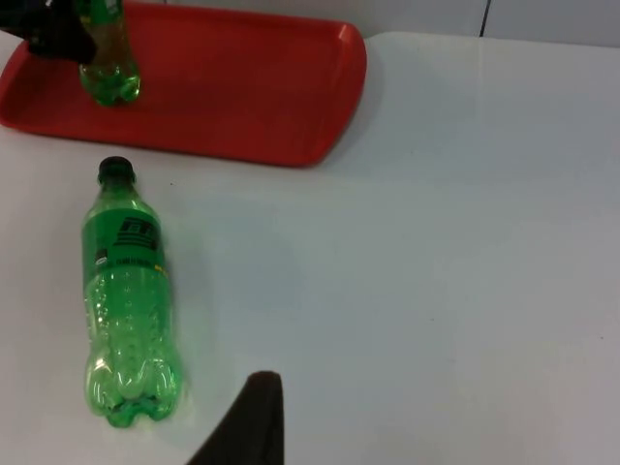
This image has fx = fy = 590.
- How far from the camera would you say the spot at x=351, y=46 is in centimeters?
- The spot at x=351, y=46 sits 68.6 centimeters from the camera.
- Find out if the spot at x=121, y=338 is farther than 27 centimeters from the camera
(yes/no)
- yes
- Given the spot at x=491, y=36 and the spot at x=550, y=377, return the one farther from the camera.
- Comparing the spot at x=550, y=377 and the spot at x=491, y=36, the more distant object is the spot at x=491, y=36.
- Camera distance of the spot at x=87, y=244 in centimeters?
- The distance from the camera to the spot at x=87, y=244 comes out to 45.2 centimeters.
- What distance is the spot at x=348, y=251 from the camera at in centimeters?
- The camera sees the spot at x=348, y=251 at a depth of 50.8 centimeters.
